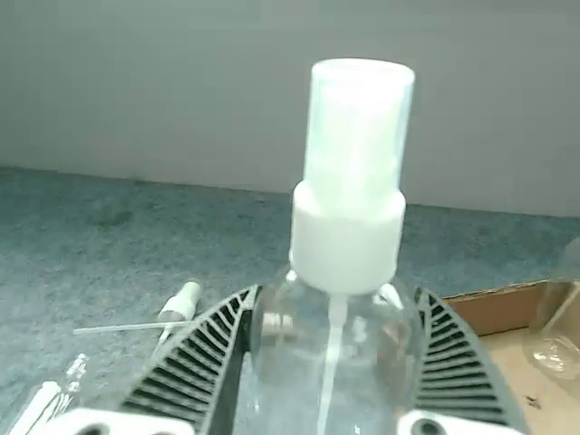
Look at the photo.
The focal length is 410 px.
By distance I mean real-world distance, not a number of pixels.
The Euclidean distance from point (158,242) to point (15,391) measures 17.1 cm.
Point (265,110) sits 44.0 cm from the camera.
The camera is separated from point (503,355) by 28.9 cm.
Comparing point (15,391) and point (329,418), the smaller distance from the camera belongs to point (329,418).
From the viewpoint of this photo, point (158,242) is 39.8 cm away.
Along the camera's viewing axis, point (68,363) is 27.7 cm out.
